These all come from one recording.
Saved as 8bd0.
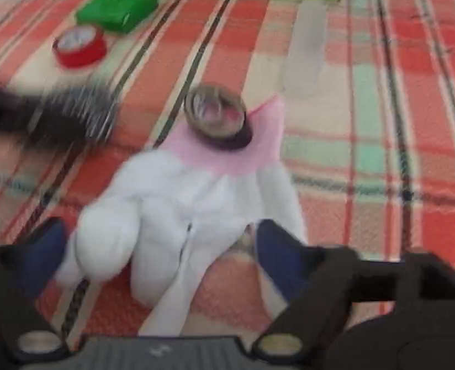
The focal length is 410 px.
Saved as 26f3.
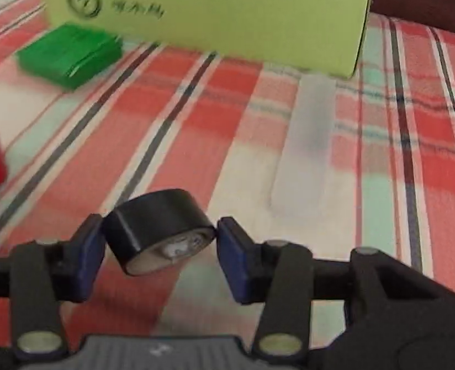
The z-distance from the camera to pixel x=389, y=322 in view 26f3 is 0.066 m.
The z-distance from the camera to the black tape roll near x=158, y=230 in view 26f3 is 0.123 m.
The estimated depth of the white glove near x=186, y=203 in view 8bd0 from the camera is 0.212 m.
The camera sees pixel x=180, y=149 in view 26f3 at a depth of 0.237 m.
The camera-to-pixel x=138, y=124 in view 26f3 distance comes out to 0.248 m.
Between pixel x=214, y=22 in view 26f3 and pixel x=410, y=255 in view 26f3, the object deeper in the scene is pixel x=214, y=22 in view 26f3.
